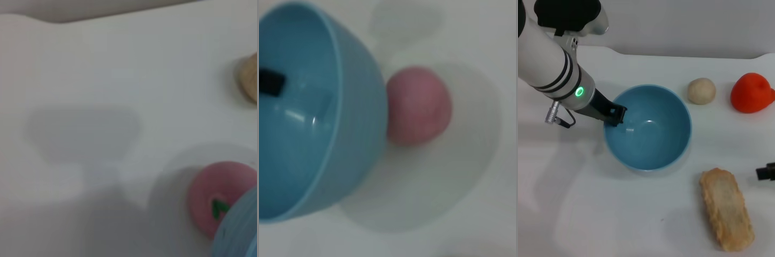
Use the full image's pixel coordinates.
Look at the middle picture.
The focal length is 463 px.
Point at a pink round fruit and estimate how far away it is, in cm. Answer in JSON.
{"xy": [419, 106], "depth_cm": 34.1}
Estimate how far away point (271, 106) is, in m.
0.388
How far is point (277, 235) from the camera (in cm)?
41.2
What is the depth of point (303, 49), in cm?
37.1
